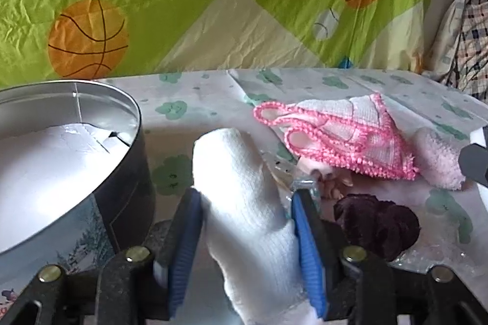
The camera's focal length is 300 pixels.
Judged by distance to the camera, the dark purple scrunchie versus the white cloth near (250, 236) is farther.
In this photo, the way the white cloth near (250, 236) must go, left or right, to reach the dark purple scrunchie is right.
